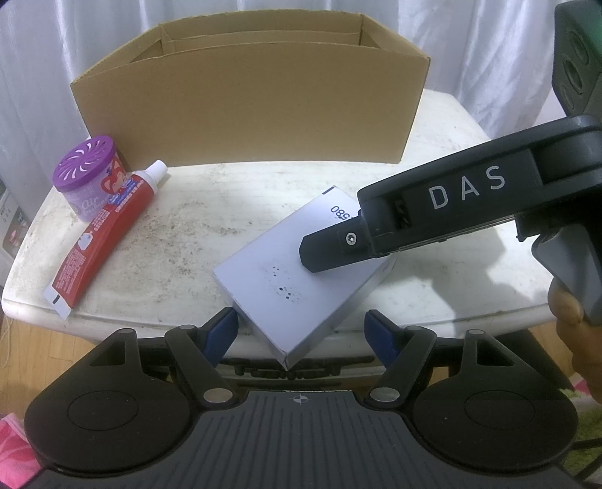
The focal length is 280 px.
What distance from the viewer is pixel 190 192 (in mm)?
223

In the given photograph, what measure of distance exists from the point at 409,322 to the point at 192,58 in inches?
9.21

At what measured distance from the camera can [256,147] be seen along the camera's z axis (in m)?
0.23

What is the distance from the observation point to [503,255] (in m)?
0.20

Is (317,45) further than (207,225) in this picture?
No

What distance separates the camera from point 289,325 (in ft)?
0.42

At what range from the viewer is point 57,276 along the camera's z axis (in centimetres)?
16.0

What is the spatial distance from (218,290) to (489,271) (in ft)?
0.67

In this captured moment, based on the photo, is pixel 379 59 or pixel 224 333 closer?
pixel 224 333

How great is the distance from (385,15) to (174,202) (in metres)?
0.48

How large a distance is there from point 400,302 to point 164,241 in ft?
0.56

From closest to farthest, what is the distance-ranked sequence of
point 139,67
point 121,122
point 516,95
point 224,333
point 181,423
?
point 181,423 → point 224,333 → point 139,67 → point 121,122 → point 516,95

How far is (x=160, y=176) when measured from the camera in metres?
0.22

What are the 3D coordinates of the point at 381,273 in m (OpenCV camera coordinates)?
(0.049, 0.015, 0.163)

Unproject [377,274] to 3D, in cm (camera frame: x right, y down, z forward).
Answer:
(4.3, 1.4, 15.3)

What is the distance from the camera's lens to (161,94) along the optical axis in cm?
17.9

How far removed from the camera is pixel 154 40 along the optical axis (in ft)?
0.88

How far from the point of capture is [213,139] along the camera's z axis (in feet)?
0.73

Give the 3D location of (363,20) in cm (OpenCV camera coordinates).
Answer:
(8.7, -31.1, 28.4)

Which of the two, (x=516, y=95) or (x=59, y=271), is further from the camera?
(x=516, y=95)

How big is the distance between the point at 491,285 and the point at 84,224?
349 mm

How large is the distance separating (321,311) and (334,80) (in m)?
0.16

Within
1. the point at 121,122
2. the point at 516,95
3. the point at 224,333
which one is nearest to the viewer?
the point at 224,333
